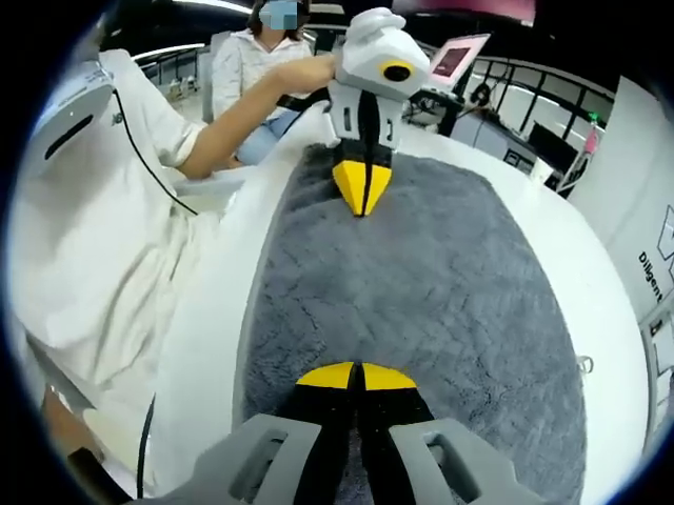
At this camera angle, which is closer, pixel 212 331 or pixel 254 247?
pixel 212 331

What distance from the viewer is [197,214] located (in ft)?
0.99

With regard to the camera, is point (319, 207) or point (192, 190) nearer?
point (319, 207)

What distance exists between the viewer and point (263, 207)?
20.3 cm

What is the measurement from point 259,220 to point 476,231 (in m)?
0.23

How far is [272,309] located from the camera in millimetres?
136

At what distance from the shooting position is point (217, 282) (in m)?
0.14

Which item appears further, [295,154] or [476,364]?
[295,154]

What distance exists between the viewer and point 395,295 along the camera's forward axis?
15.8 cm

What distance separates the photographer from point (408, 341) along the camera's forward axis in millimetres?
137

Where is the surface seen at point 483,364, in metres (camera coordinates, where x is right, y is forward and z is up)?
(0.099, 0.132, -0.076)

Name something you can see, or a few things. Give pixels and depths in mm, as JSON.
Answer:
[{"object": "towel", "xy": [421, 285], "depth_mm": 168}]

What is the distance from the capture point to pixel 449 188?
0.28m

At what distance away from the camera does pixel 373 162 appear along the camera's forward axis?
0.620ft

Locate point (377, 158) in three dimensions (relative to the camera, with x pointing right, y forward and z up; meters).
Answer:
(0.025, 0.191, 0.097)

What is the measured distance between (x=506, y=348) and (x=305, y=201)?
0.744 ft

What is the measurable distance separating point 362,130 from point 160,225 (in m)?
0.28

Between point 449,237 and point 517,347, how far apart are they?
0.13 meters
